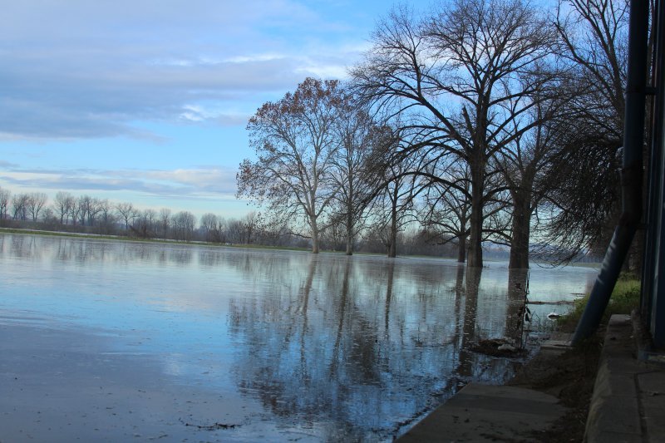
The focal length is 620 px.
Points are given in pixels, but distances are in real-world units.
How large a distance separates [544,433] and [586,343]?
3.77 m

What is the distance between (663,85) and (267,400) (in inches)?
223

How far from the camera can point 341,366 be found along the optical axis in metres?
7.24

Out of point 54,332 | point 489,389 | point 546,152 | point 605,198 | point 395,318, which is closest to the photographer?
point 489,389

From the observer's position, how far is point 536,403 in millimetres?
5805

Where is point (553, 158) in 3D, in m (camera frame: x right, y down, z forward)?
(5.48, -1.57, 15.27)

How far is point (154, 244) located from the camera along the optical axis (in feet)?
165

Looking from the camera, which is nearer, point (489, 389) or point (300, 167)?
point (489, 389)

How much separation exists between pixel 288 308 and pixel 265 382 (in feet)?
19.2

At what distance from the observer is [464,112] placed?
103 ft

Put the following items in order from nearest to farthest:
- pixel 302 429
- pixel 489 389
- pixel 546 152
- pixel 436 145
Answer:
pixel 302 429 < pixel 489 389 < pixel 546 152 < pixel 436 145

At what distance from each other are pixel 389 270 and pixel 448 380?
22873 millimetres

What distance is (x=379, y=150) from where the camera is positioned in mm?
25516

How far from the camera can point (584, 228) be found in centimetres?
1548

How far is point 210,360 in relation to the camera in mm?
7070

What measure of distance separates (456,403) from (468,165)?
2757 centimetres

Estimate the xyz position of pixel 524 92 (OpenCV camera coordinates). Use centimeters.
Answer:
(917, -617, 2947)

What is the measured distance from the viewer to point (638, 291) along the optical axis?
14.0 m

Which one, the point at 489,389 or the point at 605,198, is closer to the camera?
the point at 489,389

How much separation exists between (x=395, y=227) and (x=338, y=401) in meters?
20.5

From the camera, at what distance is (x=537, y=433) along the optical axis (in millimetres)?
4812

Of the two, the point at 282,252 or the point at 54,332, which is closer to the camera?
the point at 54,332

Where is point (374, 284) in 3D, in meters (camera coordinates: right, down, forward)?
(1.37, 2.05, 20.02)
